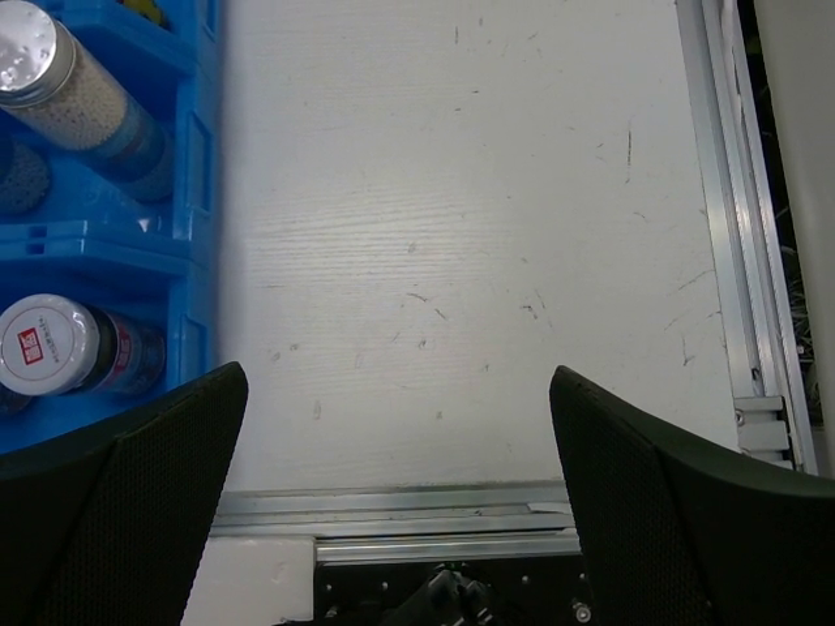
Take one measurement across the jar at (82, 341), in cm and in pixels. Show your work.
Physical size ≈ 5.2 cm
Opposite edges: (82, 305), (82, 390)
Size in pixels = 390 − 305 = 85 px
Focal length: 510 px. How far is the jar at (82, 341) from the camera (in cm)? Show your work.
Depth = focal length × physical size / size in pixels = 510 × 5.2 / 85 = 31.2 cm
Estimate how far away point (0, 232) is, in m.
0.301
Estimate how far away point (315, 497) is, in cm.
37.7
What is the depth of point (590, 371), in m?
0.383
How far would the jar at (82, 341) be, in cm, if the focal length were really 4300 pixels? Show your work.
Depth = focal length × physical size / size in pixels = 4300 × 5.2 / 85 = 263.1 cm
